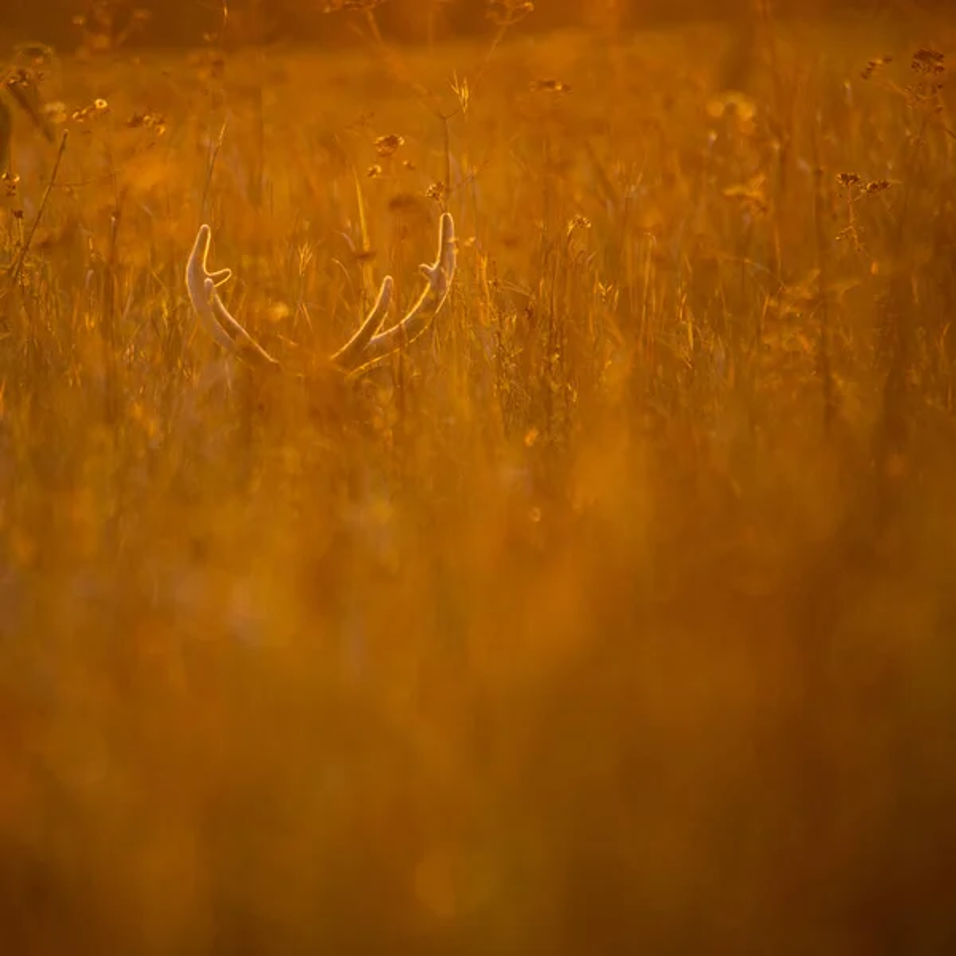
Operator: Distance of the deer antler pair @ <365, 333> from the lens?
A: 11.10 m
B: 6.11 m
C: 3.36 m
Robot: C
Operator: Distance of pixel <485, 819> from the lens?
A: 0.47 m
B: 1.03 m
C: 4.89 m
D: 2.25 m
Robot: D
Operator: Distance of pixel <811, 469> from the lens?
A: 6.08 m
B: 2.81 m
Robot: B
